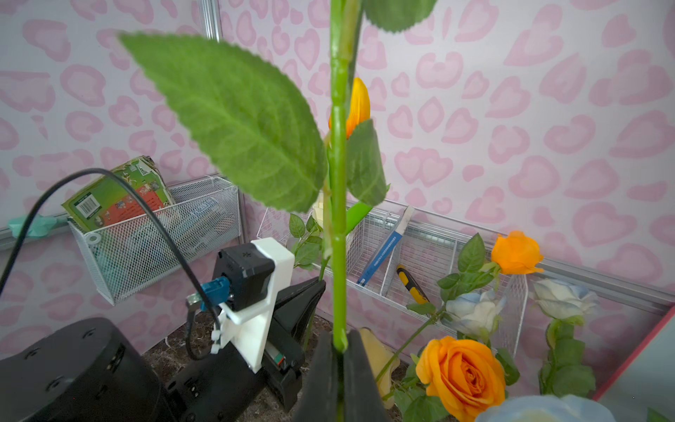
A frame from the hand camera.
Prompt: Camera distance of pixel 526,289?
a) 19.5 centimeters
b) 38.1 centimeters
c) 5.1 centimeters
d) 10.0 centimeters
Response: b)

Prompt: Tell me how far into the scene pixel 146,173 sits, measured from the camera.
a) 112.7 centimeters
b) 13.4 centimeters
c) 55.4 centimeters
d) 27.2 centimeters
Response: c)

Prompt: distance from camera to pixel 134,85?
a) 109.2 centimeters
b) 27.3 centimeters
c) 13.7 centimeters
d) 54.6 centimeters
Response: d)

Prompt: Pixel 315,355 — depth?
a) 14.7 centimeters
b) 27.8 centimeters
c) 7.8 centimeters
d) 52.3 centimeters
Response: c)

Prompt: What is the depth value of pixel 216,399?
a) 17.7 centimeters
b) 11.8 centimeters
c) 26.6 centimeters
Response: a)

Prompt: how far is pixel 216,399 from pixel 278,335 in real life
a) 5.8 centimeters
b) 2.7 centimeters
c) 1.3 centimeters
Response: a)

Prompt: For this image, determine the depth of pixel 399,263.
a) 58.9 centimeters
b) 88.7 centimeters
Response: a)

